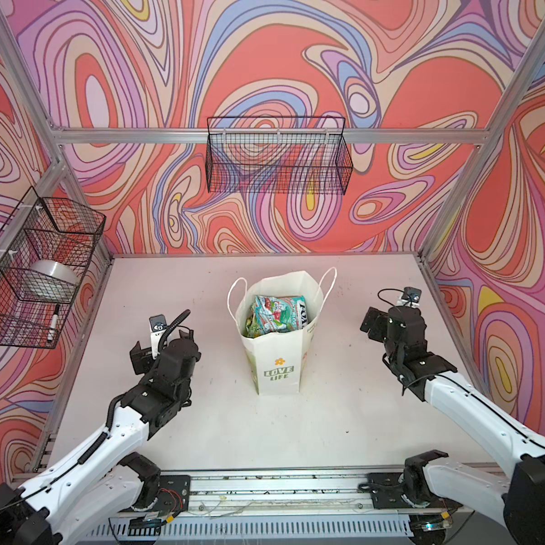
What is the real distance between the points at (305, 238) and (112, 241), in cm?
71.2
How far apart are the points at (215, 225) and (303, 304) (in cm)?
48.5
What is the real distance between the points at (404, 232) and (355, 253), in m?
0.186
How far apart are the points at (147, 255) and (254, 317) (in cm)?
63.9
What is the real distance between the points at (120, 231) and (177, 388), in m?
0.772
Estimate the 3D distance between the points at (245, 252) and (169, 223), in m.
0.299
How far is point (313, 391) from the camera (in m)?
0.908
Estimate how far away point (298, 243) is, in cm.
125.5
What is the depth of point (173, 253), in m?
1.254
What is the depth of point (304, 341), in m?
0.749
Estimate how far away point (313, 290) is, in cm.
81.3
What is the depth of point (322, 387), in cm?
90.9
